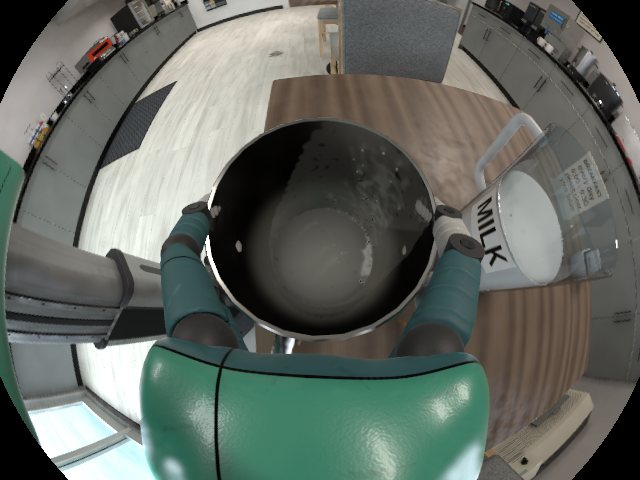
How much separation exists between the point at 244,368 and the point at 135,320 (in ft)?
1.483

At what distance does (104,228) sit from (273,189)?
83.77 inches

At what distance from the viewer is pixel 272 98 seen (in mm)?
328

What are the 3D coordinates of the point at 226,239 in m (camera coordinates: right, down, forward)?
(-0.061, 0.000, 0.127)

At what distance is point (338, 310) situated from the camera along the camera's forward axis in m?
0.170

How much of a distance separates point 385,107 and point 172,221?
4.386 feet

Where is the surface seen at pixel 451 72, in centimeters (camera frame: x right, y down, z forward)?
(145.3, -185.1, 145.7)

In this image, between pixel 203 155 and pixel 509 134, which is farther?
pixel 203 155

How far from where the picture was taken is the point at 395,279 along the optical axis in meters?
0.134

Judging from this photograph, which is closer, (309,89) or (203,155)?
(309,89)

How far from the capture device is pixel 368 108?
0.308m

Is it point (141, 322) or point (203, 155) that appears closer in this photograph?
point (141, 322)

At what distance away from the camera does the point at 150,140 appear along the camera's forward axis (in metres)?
1.374

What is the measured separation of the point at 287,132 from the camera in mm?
126

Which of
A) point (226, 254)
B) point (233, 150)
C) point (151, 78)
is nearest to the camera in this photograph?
point (226, 254)

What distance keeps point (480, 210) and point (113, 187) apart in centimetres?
246.5

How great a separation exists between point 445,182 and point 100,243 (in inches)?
90.63

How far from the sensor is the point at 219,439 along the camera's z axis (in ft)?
0.059

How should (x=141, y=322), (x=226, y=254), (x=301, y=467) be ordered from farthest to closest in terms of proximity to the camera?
(x=141, y=322) > (x=226, y=254) > (x=301, y=467)

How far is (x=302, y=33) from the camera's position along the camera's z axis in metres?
1.778

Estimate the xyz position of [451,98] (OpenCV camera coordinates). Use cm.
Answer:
(28.6, -30.8, 31.9)

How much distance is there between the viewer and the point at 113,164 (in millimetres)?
1372

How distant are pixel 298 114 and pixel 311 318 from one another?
31.9cm
